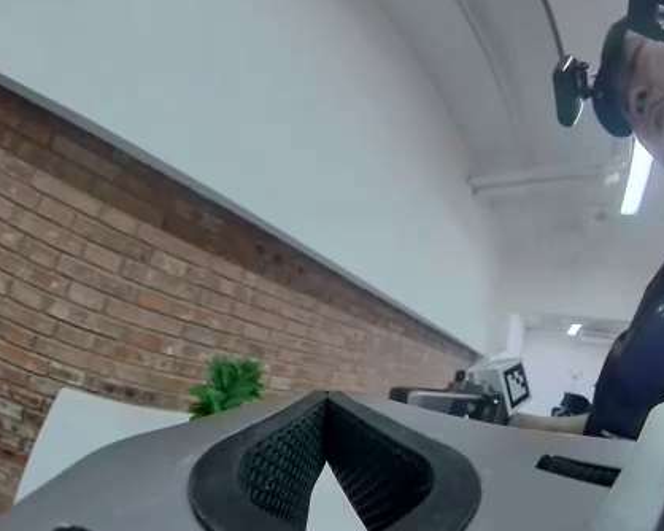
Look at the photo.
Query: Seen from the camera, which is farther off, point 529,247 or point 448,294?
Result: Point 529,247, it's more distant.
Query: Could you figure out which of point 490,353 and point 424,182 is farther away?
Result: point 490,353
Query: Range to point 493,127, in metres? No need to be exact.
Result: Roughly 1.7 metres from the viewpoint.
Query: Let me know the depth of point 305,380. [metres] No need to be exact.
Result: 1.0 metres.
Query: Please tell me the depth of point 482,94 as seen from the camera. [metres] No need to be exact.
Result: I'd say 1.5 metres.
Query: Point 424,182 to point 493,127, how far, in metres? No need to be exact.
Result: I get 1.1 metres.
